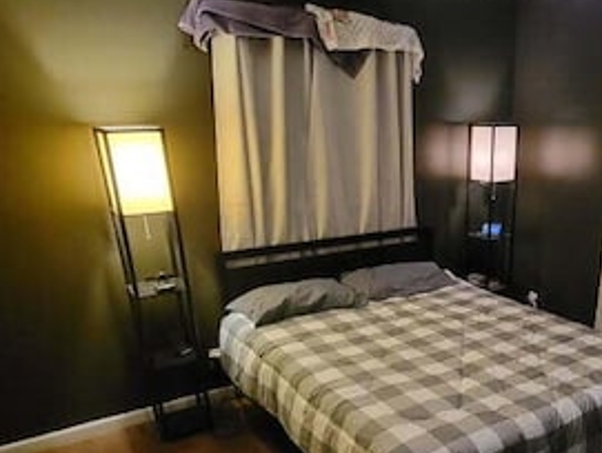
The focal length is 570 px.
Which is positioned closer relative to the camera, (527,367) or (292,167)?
(527,367)

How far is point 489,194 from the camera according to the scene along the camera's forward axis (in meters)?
4.06

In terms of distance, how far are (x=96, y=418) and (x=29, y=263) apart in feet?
2.90

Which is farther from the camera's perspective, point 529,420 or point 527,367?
point 527,367

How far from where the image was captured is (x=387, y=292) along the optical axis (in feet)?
11.3

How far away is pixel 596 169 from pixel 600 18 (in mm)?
920

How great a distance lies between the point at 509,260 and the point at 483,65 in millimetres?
1401

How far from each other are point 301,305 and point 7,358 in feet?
4.66

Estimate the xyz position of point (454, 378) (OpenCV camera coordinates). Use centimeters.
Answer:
(65, 64, 227)

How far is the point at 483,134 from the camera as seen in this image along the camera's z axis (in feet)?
12.7

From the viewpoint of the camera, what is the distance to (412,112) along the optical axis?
12.7 feet

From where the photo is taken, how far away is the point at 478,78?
413 centimetres

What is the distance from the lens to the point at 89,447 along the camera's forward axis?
10.4 ft

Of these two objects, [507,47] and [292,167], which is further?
[507,47]

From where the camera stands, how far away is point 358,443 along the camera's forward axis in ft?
6.38

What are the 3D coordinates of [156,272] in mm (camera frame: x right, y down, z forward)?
(-733, 286, 3393)

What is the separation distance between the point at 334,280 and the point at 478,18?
212cm

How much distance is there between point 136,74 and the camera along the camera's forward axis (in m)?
3.30

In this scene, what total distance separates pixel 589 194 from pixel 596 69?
31.1 inches

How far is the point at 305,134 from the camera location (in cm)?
360

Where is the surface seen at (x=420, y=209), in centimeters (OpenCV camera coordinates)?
(88, -11, 404)

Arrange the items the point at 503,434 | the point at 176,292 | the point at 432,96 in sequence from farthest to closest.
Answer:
the point at 432,96 → the point at 176,292 → the point at 503,434

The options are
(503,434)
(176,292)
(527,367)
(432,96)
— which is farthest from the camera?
(432,96)
